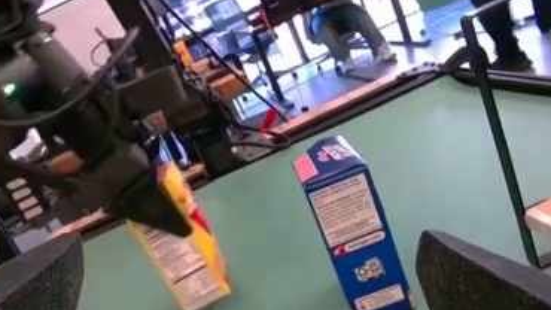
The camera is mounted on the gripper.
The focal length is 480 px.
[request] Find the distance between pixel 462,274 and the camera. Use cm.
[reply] 10 cm.
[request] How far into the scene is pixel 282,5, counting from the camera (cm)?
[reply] I'd estimate 330 cm.
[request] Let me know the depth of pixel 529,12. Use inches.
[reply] 148 in from the camera.
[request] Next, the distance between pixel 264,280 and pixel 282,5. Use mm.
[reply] Roughly 3043 mm.
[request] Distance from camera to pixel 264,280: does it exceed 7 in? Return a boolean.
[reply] true
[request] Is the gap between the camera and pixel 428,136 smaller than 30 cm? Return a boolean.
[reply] false
